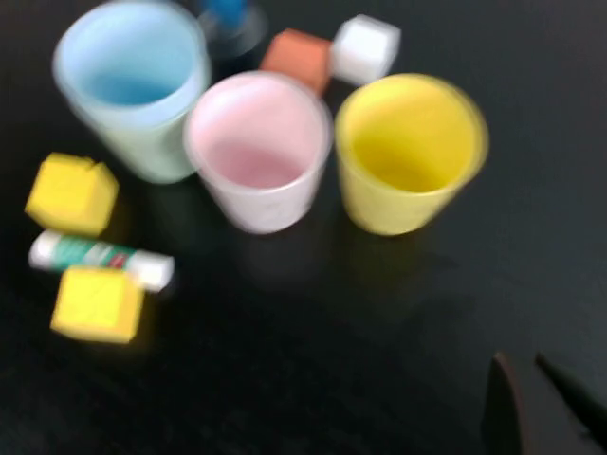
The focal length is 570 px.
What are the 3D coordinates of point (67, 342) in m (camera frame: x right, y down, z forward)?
(-0.140, 0.067, 0.355)

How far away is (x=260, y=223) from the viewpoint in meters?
0.36

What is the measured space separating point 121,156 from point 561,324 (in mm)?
308

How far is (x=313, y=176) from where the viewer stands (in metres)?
0.33

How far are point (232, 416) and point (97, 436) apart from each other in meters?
0.08

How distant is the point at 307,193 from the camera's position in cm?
34.1

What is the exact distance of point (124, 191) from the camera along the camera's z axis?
0.39m

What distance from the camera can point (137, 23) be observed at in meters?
0.32

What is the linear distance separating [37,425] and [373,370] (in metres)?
0.20

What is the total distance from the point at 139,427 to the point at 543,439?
0.973ft

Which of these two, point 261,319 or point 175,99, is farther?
point 261,319

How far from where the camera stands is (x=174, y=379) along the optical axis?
1.139 ft

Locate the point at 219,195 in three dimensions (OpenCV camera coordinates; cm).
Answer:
(-4.4, -2.2, 33.0)

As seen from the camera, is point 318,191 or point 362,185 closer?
point 362,185

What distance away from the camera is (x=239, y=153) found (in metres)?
0.38

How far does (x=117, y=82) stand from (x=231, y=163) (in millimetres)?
88

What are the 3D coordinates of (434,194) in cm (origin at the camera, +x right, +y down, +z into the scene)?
(7.4, -2.1, 30.6)

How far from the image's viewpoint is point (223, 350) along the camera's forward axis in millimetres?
353

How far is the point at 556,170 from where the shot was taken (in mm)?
398

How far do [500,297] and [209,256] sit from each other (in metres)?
0.19
